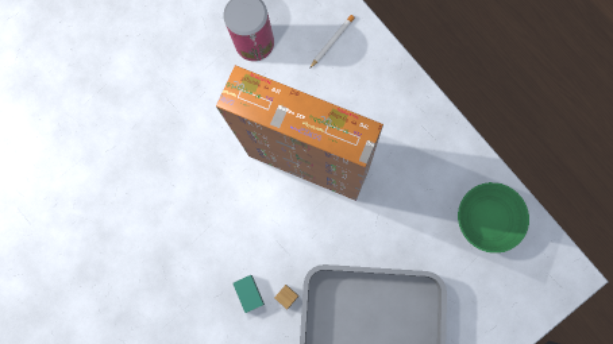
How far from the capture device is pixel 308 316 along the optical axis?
38.96 inches

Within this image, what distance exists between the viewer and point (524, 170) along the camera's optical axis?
1.721 meters

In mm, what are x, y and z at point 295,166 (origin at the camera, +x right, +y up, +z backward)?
(-17, 8, -935)

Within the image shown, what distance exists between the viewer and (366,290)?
0.993m

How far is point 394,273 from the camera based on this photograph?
963 millimetres

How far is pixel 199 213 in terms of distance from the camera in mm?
1026

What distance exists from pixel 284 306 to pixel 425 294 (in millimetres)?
217

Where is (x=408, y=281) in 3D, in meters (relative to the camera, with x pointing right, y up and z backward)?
(0.157, -0.168, -0.992)

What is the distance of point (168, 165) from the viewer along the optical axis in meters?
1.042

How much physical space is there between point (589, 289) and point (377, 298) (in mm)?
322

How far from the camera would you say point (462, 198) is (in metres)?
0.985

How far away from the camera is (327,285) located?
3.269 ft
